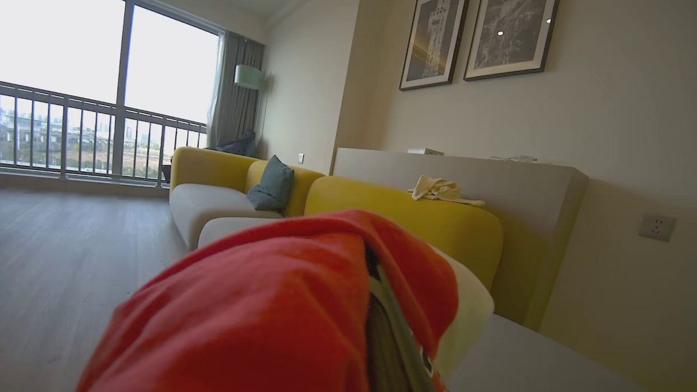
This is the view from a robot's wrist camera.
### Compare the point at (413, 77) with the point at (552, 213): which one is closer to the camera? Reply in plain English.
The nearer to the camera, of the point at (413, 77) and the point at (552, 213), is the point at (552, 213).

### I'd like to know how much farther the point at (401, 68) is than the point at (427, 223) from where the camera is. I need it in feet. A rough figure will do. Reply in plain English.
The depth of the point at (401, 68) minus the depth of the point at (427, 223) comes out to 3 ft.

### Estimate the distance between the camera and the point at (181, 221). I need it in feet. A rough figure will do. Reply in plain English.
Relative to the camera, the point at (181, 221) sits at a depth of 6 ft.

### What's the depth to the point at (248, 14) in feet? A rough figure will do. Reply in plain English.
The image puts the point at (248, 14) at a depth of 10 ft.

